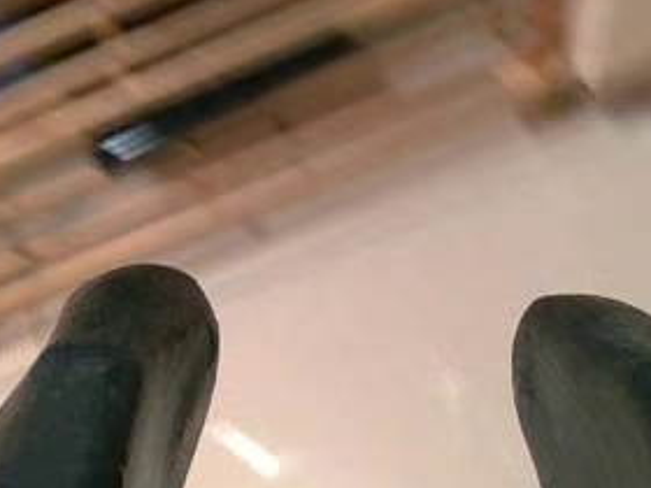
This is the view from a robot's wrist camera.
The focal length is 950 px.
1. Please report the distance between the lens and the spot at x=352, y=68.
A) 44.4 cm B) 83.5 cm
B
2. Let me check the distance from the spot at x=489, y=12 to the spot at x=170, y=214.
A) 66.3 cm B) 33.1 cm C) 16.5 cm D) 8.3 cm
B
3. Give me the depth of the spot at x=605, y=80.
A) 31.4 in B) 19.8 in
A
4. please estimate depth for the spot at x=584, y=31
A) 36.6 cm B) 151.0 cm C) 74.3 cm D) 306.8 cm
C
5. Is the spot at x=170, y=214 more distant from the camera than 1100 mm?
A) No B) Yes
A
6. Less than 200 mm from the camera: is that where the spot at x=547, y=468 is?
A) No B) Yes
B
